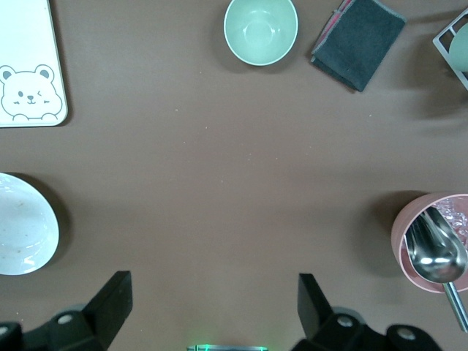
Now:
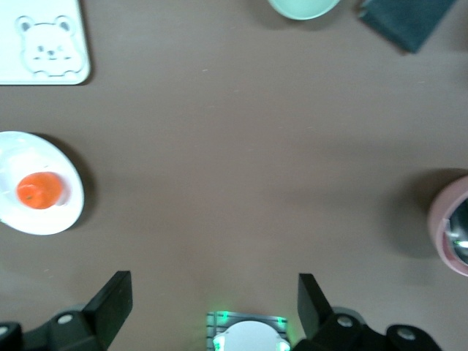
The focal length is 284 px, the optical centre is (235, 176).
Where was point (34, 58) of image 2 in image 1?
[13, 103]
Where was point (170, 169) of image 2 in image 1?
[146, 202]
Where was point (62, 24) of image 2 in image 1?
[42, 72]
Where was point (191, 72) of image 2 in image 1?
[164, 112]
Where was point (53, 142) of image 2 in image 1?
[29, 181]
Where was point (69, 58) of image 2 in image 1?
[48, 101]
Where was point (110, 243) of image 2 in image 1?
[86, 280]
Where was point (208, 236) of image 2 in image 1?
[184, 267]
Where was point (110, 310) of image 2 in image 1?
on the gripper
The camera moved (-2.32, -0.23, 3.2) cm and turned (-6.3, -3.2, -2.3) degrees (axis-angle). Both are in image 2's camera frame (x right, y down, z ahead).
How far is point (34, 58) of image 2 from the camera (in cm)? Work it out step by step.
In image 1: (13, 103)
Lens distortion: small
Without the rotation = (13, 103) rotated by (6.3, 3.2, 2.3) degrees = (34, 64)
Shift in y = 64 − 58 = 6 px, too small to triangulate
Depth by eye ≈ 50.7 cm
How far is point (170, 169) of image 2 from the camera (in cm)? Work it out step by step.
In image 1: (146, 202)
Lens distortion: small
Without the rotation = (146, 202) rotated by (6.3, 3.2, 2.3) degrees = (163, 167)
Shift in x = 163 − 170 = -7 px, too small to triangulate
Depth by eye ≈ 56.8 cm
